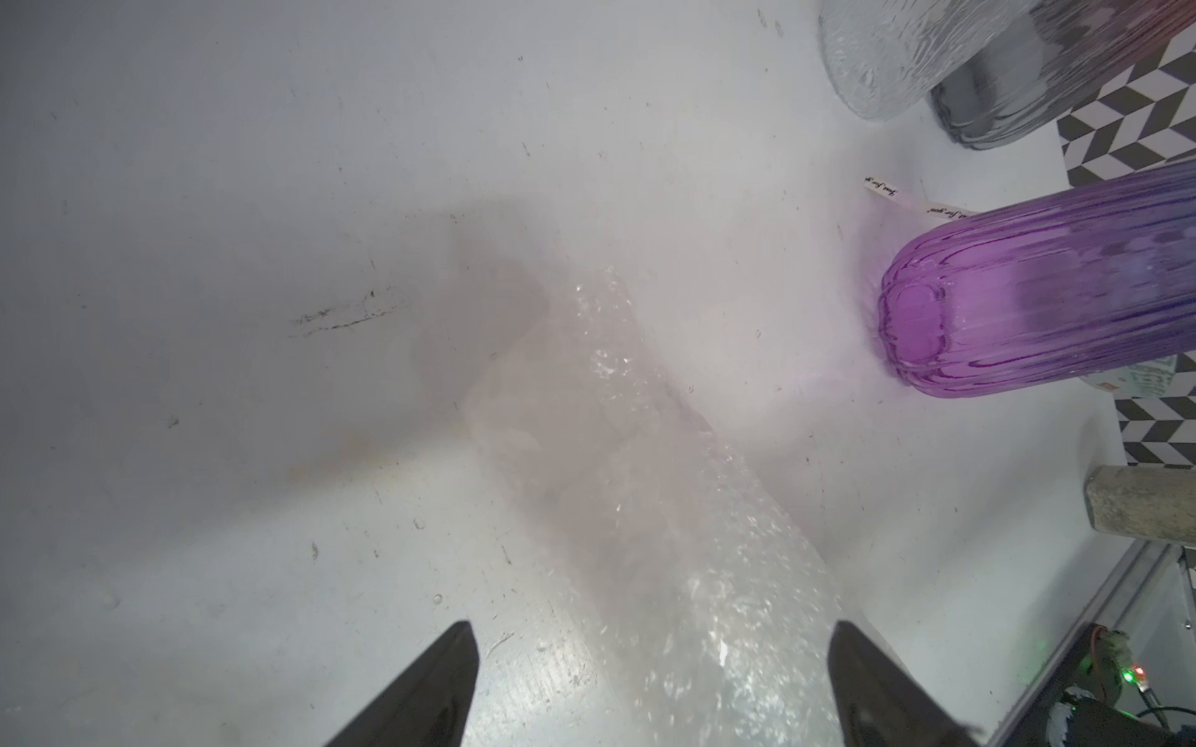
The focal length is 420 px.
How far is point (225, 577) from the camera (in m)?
0.141
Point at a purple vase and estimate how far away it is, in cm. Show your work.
Pixel: (1048, 289)
Endpoints: (1026, 201), (1069, 376)
Size in pixels = √((1069 − 1026)² + (376 − 201)²) = 180 px
True size ≈ 8.9 cm
Depth = focal length × true size / size in pixels = 420 × 8.9 / 180 = 20.8 cm
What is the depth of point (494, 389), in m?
0.180
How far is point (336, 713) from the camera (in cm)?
15.3
